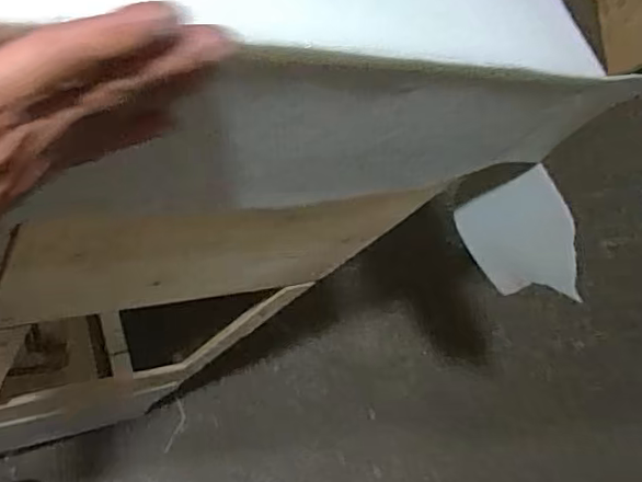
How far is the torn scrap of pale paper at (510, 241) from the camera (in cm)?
59.3
